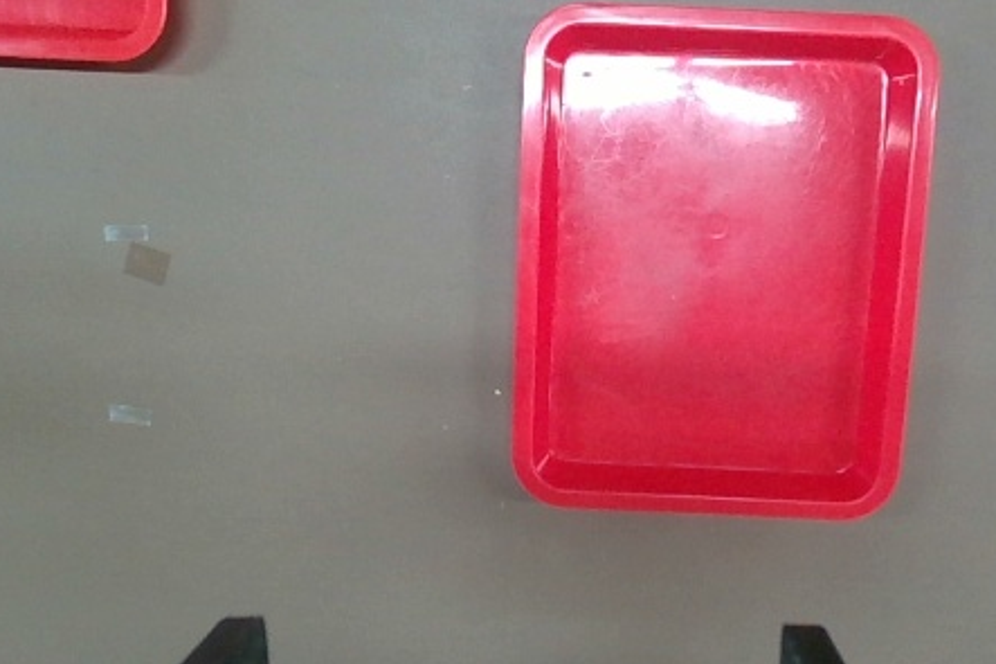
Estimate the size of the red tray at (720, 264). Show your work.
Real span ≈ 32.8 cm
Opposite edges: (711, 512), (733, 13)
Span in pixels = √((733 − 711)² + (512 − 13)²) = 499 px
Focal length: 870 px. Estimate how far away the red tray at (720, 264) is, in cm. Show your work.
Depth = focal length × real span / span in pixels = 870 × 32.8 / 499 = 57.2 cm
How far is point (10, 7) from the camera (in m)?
0.582
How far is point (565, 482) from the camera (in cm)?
60.2
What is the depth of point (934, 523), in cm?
62.5
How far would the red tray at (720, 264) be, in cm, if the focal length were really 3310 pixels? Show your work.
Depth = focal length × real span / span in pixels = 3310 × 32.8 / 499 = 217.6 cm
